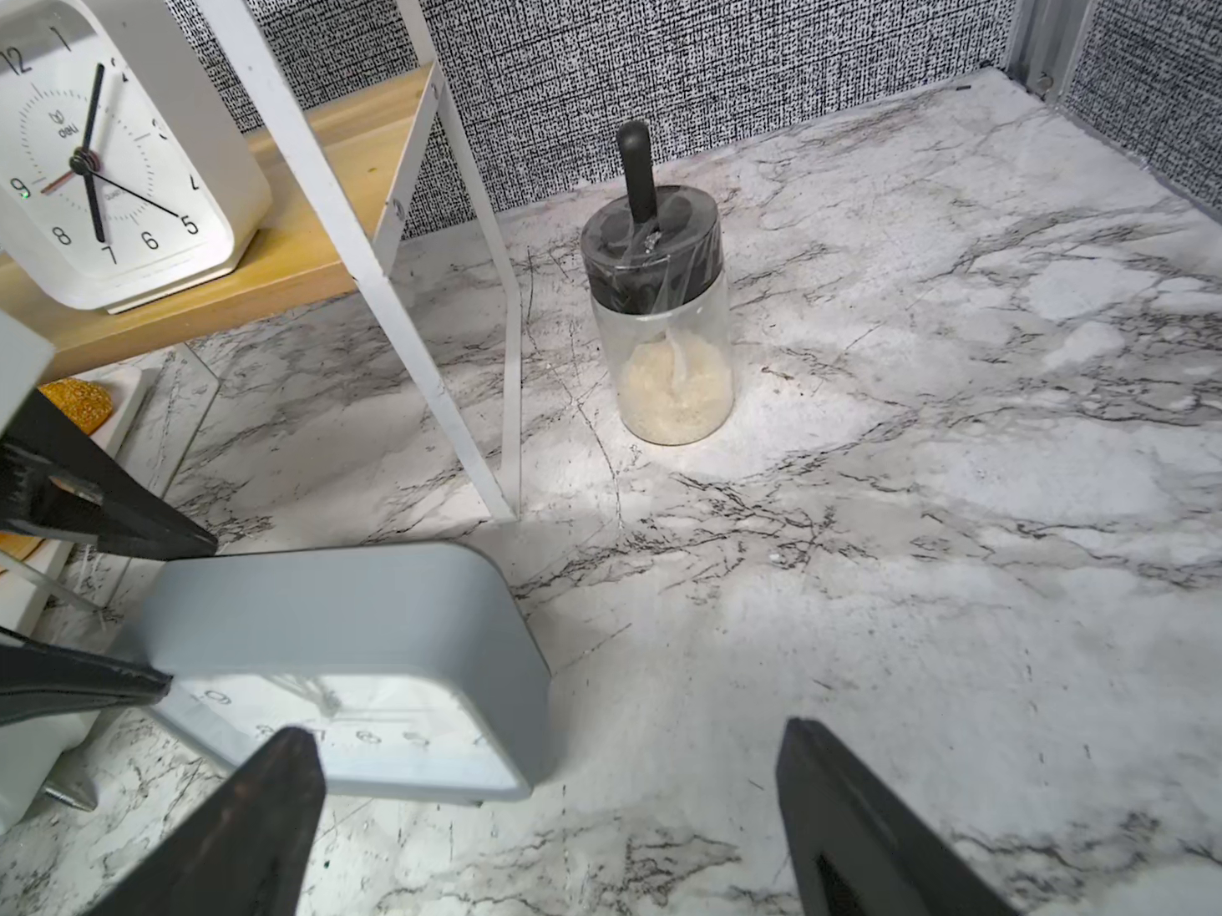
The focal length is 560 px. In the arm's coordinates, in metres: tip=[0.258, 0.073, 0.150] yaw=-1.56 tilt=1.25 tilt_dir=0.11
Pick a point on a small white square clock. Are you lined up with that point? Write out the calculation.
Small white square clock: pixel (53, 103)
Spot straight below the gripper: (671, 898)
Gap right in the picture ≈ -0.150 m
Gap up in the picture ≈ 0.176 m
Picture right, in the arm's axes = (cos(yaw), sin(yaw)) = (cos(-1.56), sin(-1.56)) = (0.011, -1.000)
Picture up, in the arm's axes = (-sin(yaw), cos(yaw)) = (1.000, 0.011)
Move = gap right × picture right + gap up × picture up = -0.150 × (0.011, -1.000) + 0.176 × (1.000, 0.011) = (0.174, 0.152) m
Goal = tip + move = (0.258, 0.073) + (0.174, 0.152) = (0.432, 0.225) m
Length of the move = √(0.174² + 0.152²) = 0.231 m
Lined up (within 0.02 m)? 0.231 ≥ 0.02, so no
